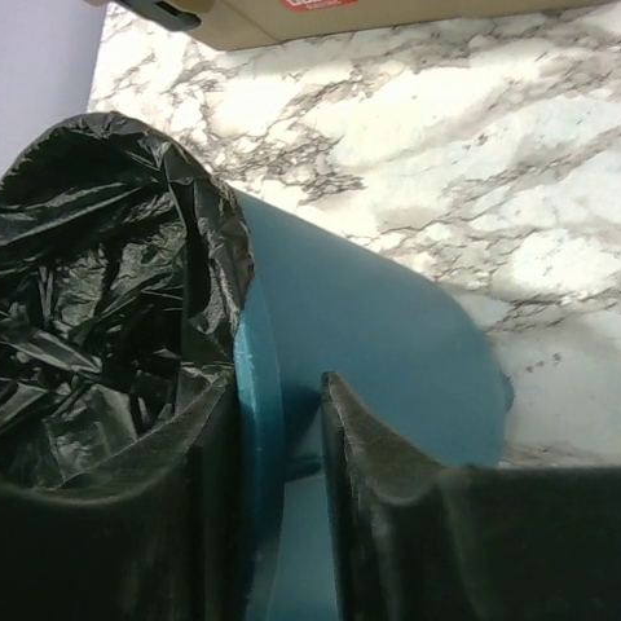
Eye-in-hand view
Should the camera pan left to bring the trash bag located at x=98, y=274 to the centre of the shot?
yes

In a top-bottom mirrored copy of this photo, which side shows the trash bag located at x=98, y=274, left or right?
left

